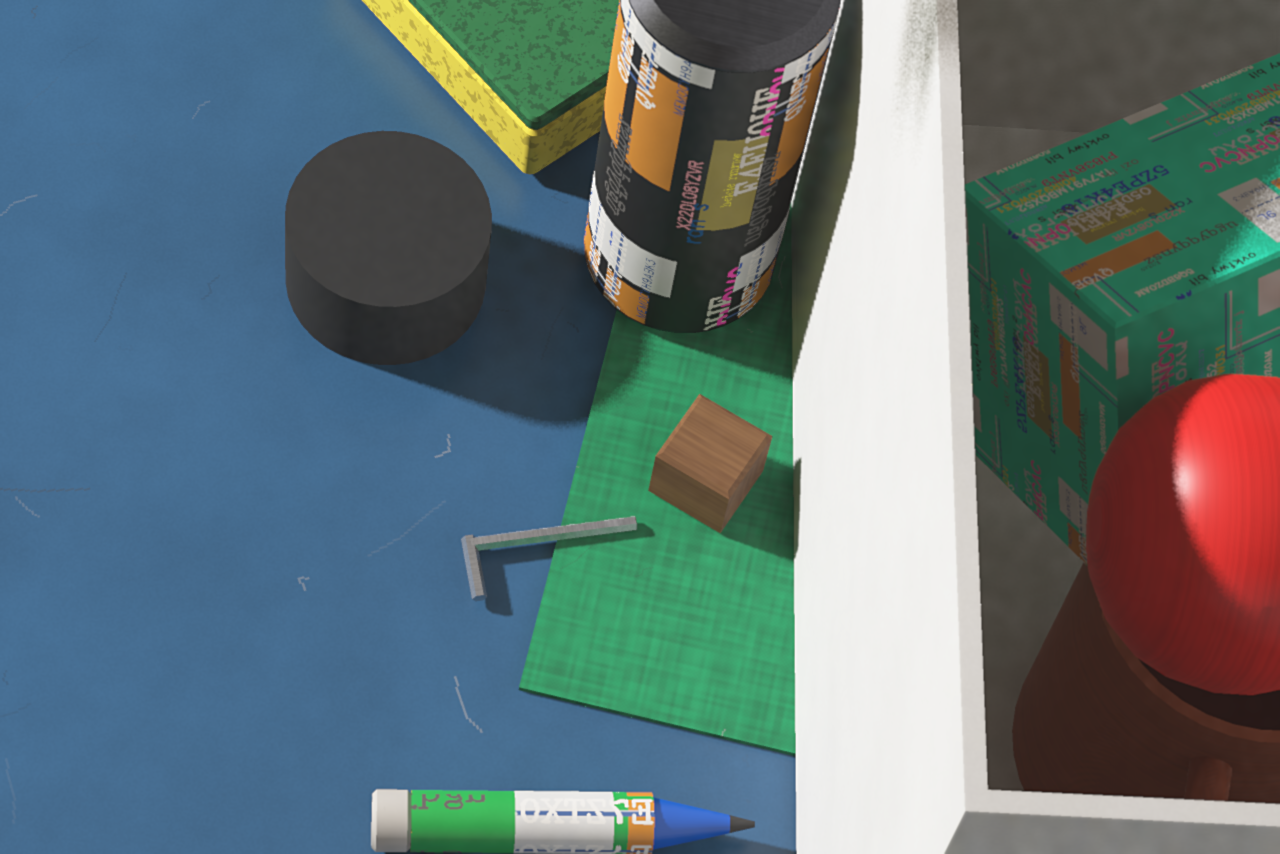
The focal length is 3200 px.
How far away does the marker at (538, 822) sit from the point where this was shot?
1. 79 cm
2. 144 cm
-> 1
Find the distance between the can at (701, 153) and the hex key at (530, 538).
1. 3 cm
2. 1 cm
3. 12 cm
4. 6 cm
-> 3
How far back from the lens is the cap at (387, 247)?
1. 814 cm
2. 85 cm
3. 383 cm
4. 180 cm
-> 2
So how far away from us is the hex key at (530, 538) in this picture?
1. 84 cm
2. 316 cm
3. 163 cm
-> 1
Which one is closer to the lens, point (833, 578) or point (1159, 502), in this image?
1. point (833, 578)
2. point (1159, 502)
-> 2
